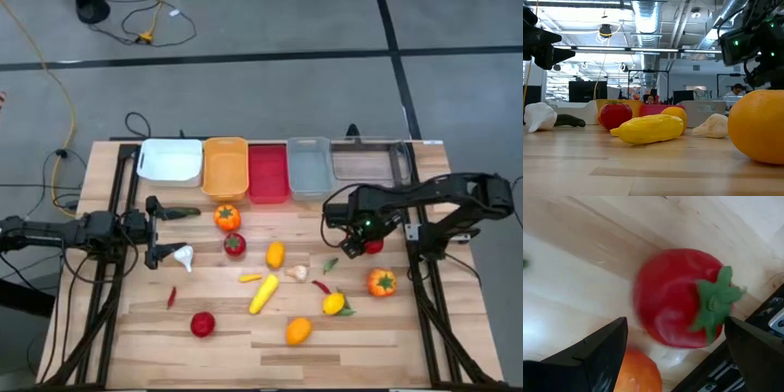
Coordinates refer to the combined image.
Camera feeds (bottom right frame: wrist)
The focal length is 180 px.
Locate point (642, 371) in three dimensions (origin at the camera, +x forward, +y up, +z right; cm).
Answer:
(15.8, -7.0, -1.0)

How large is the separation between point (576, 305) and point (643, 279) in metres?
0.070

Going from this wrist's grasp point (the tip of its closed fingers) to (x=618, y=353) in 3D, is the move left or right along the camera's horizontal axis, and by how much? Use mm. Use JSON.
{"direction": "left", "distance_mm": 32}

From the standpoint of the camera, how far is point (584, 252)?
0.416ft

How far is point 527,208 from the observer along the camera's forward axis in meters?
0.108

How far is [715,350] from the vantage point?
0.711ft

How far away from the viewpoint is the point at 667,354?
206mm

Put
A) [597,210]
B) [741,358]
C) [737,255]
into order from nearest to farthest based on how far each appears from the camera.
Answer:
[741,358], [597,210], [737,255]

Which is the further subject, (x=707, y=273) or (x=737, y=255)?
(x=737, y=255)

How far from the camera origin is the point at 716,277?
0.100 m

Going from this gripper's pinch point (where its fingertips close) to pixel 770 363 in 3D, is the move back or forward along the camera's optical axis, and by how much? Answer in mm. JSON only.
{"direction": "back", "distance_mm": 42}

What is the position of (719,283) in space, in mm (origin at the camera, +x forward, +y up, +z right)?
(99, 6, 38)

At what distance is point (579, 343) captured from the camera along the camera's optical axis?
0.238 ft

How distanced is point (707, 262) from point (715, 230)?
0.045m

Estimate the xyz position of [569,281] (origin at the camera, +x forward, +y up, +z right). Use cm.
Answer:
(13.7, 1.0, -6.4)

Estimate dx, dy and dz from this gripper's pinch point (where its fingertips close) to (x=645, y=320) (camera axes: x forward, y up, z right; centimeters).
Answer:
(0.1, 0.3, -1.9)

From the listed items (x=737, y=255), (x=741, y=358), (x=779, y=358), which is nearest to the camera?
(x=779, y=358)

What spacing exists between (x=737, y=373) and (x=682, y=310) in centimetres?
18.0

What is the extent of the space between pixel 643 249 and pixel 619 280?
32 millimetres

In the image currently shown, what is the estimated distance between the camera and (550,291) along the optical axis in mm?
139

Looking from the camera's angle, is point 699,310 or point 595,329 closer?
point 699,310

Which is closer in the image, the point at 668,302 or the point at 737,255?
the point at 668,302

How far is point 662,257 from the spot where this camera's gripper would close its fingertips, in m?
0.045

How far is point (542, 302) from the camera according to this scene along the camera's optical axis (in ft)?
0.470

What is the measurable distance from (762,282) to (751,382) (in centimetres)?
12.0

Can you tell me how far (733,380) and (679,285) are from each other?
0.644 ft

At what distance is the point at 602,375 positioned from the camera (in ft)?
0.240
